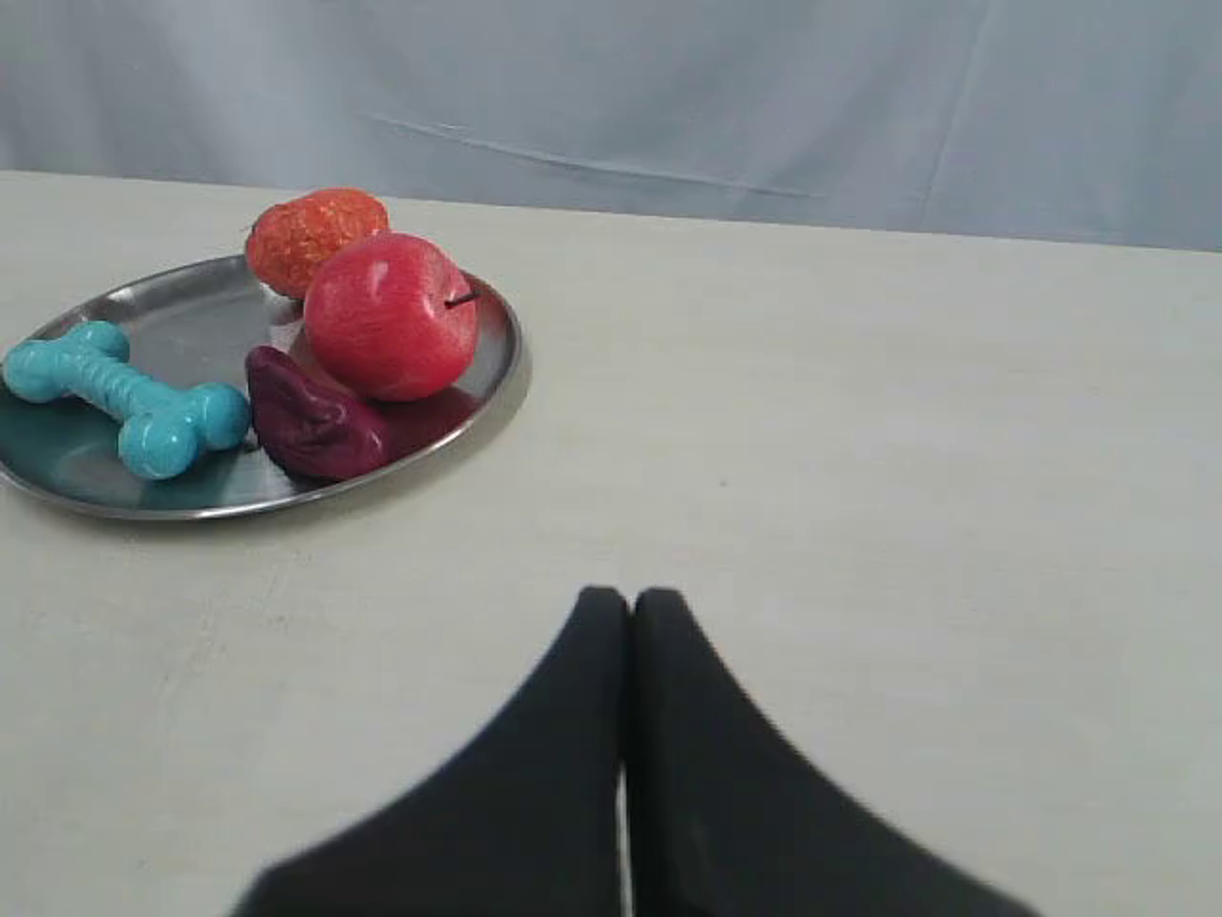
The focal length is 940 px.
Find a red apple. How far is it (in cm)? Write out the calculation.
Pixel: (392, 333)
Edges: (359, 241), (422, 397)
Span in pixels = sqrt((422 - 359)^2 + (397 - 241)^2) = 168 px
Real span ≈ 8.1 cm
Distance from the camera = focal length * real span / span in pixels = 940 * 8.1 / 168 = 45.3 cm
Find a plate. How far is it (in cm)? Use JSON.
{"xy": [193, 319], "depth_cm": 55.0}
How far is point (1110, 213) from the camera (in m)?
1.030
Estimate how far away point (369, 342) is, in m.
0.432
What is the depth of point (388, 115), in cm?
107.0
